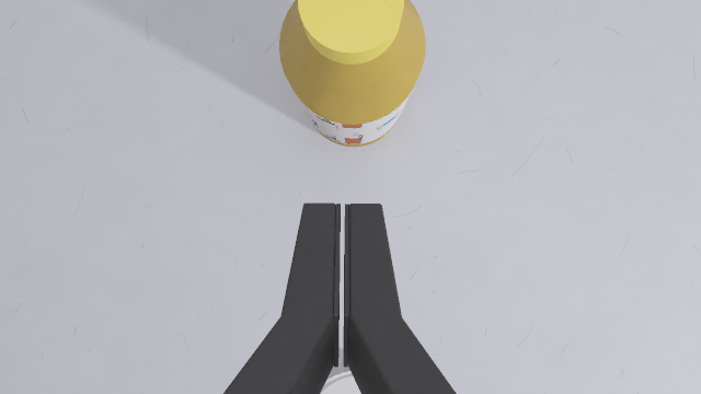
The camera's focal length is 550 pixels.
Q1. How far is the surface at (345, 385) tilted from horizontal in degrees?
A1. 1

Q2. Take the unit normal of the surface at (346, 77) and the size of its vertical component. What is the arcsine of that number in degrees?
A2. 25

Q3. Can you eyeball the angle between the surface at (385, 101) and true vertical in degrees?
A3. 25

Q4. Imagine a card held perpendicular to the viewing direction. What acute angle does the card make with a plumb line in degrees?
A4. 89

